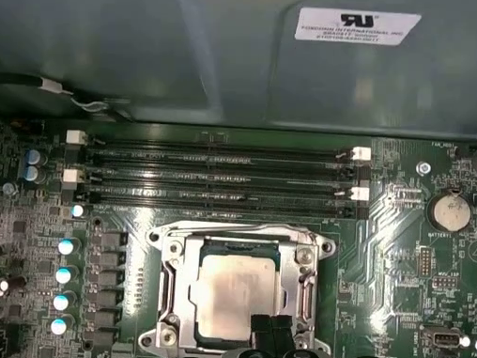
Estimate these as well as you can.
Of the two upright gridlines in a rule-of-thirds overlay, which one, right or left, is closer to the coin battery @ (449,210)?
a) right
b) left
a
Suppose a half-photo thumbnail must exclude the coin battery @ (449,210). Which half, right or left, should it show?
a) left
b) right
a
